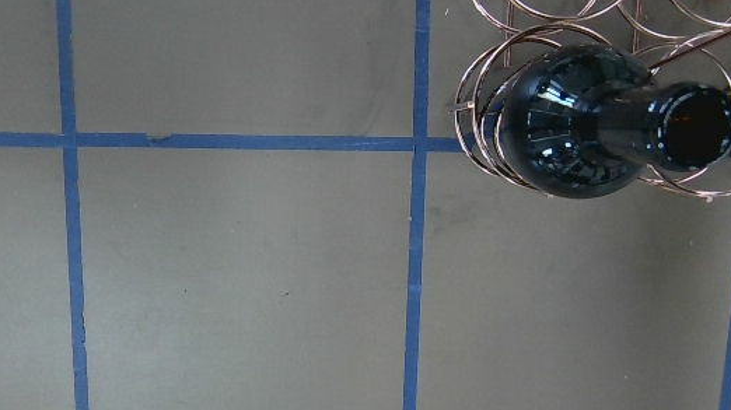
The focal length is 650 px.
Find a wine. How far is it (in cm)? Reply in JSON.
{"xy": [584, 115], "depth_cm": 26.2}
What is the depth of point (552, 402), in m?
0.485
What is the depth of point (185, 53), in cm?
44.1
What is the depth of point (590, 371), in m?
0.481
